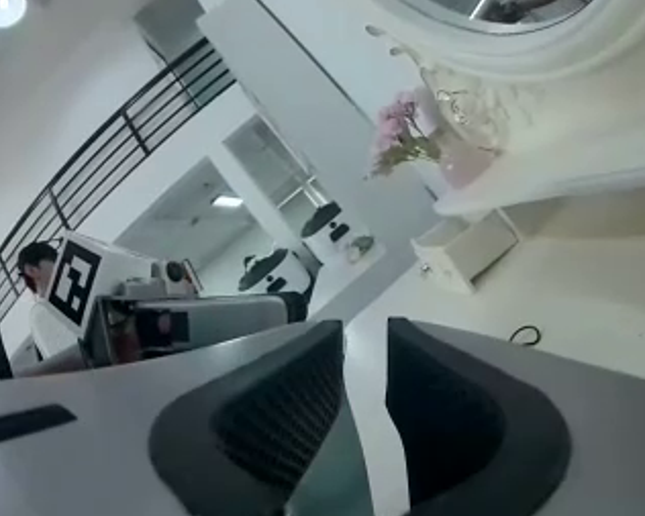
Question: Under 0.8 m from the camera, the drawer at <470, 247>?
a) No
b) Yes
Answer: b

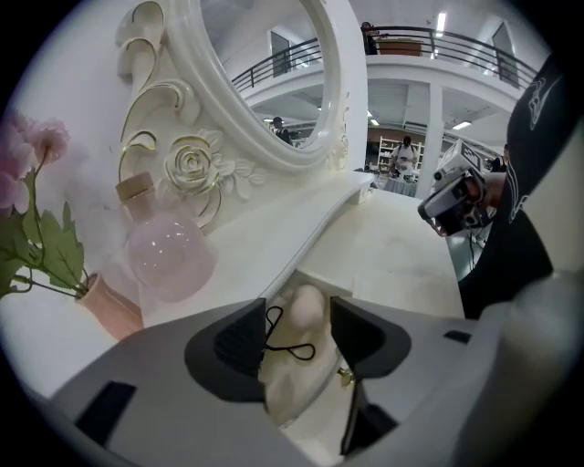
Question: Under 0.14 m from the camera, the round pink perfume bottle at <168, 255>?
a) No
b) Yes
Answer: b

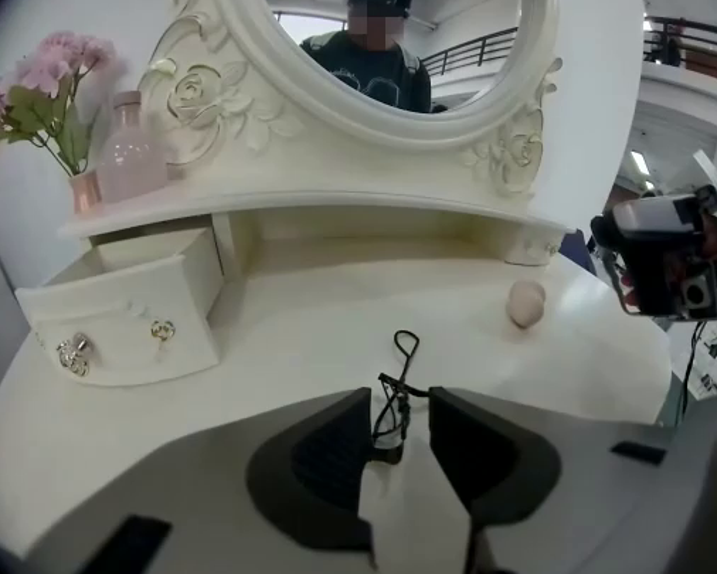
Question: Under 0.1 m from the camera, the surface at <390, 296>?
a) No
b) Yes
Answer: a

